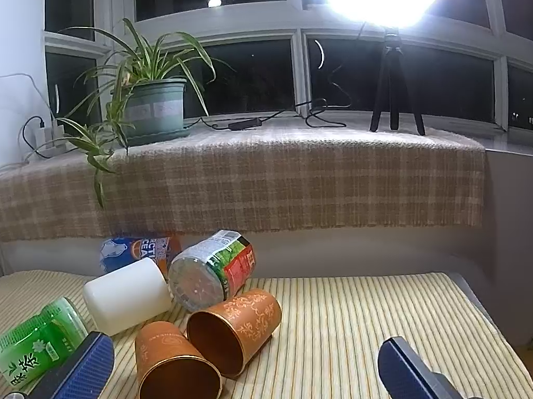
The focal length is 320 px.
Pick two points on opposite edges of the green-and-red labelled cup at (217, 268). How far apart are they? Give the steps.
Physical size ≈ 12.1 cm
Endpoints: (172, 292), (253, 249)
Size in the image = √((253 - 172)² + (292 - 249)²) = 92 px
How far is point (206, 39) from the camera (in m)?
1.035
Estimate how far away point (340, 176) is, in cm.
42.7
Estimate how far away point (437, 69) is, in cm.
98.1
